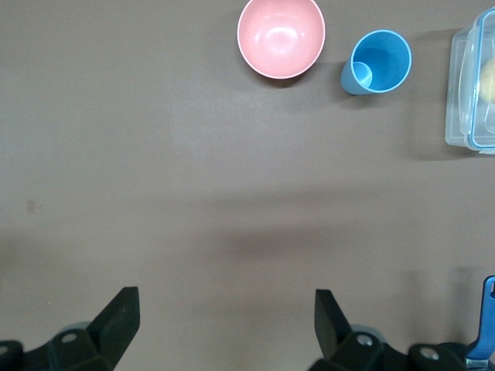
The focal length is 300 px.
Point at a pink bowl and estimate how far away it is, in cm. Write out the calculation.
Pixel: (281, 32)
Endpoints: (237, 39), (324, 39)
Size in the image = 324 - 237 = 87 px
Actual size ~ 13.4 cm
Distance = focal length * actual size / size in the image = 300 * 13.4 / 87 = 46.2 cm
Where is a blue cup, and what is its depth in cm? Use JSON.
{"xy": [377, 67], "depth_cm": 48.7}
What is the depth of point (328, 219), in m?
0.55
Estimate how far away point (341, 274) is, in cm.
56.5
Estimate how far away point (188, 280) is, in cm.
57.5
